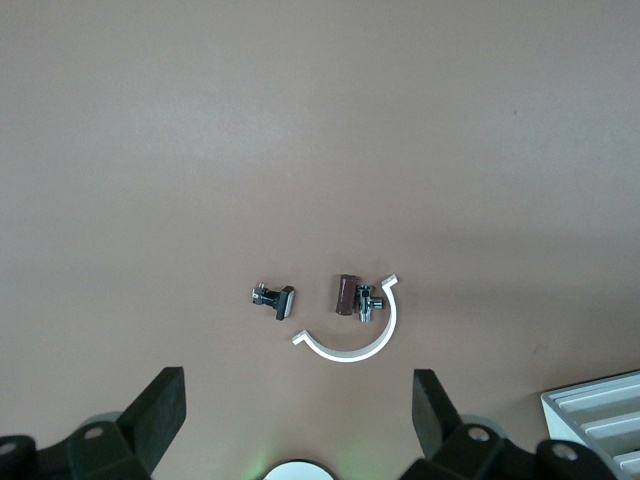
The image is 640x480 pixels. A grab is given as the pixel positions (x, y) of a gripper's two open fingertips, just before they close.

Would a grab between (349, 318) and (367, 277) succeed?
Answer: Yes

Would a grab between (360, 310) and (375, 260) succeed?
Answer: No

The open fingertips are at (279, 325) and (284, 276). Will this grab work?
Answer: Yes

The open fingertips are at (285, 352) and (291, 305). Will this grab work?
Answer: No

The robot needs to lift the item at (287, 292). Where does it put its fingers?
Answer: [[276, 323], [283, 277]]

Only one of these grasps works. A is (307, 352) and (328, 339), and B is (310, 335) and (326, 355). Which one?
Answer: A

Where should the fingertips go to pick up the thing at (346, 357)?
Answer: [[359, 342], [368, 360]]

